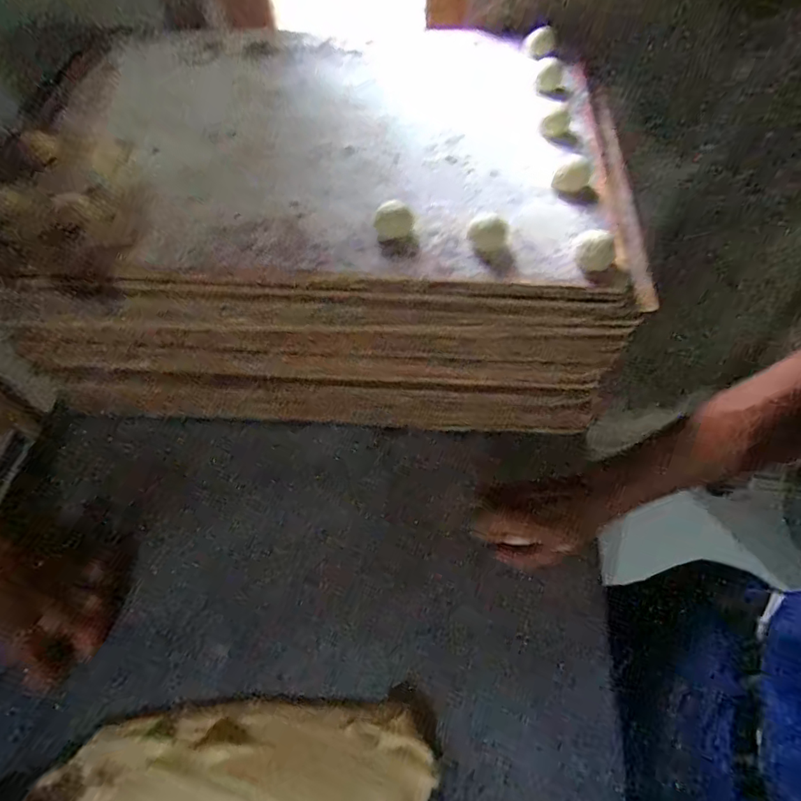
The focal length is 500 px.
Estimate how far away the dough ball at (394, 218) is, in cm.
41.6
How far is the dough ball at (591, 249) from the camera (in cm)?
39.0
